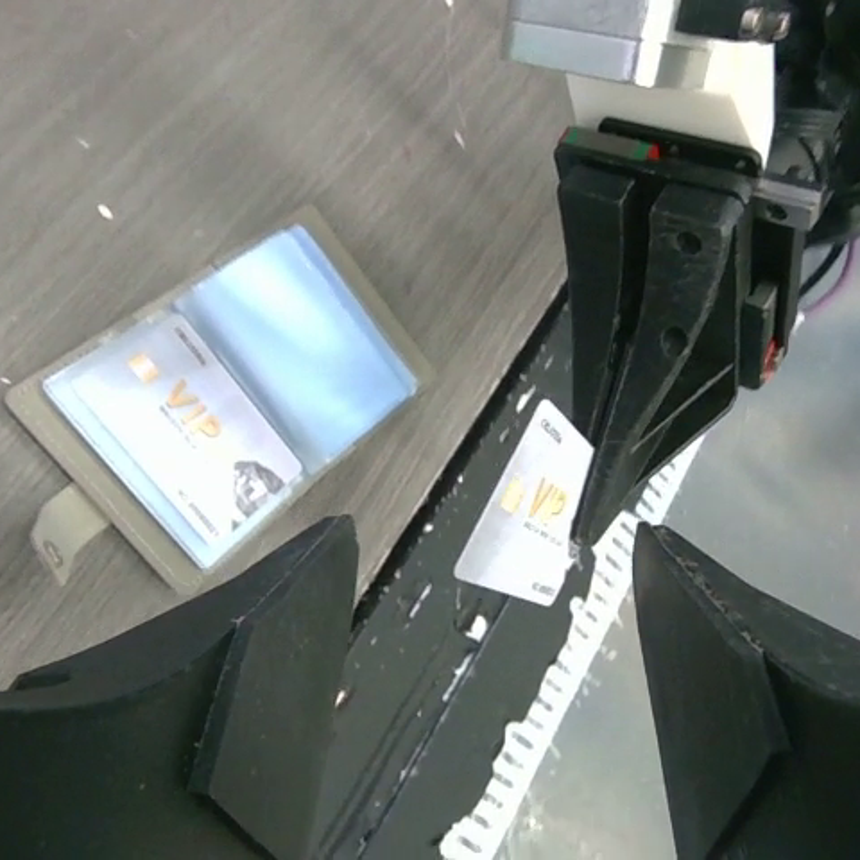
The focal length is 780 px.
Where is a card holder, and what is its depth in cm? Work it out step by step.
Location: (196, 412)
Edge pixels: (33, 535), (391, 316)
Apparent size = sqrt((391 - 33)^2 + (535 - 316)^2) = 420 px
Physical size: about 18.1 cm
Distance = focal length * physical size / apparent size = 780 * 18.1 / 420 = 33.6 cm
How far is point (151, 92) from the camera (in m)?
0.336
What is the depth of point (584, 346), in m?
0.250
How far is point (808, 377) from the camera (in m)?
0.566
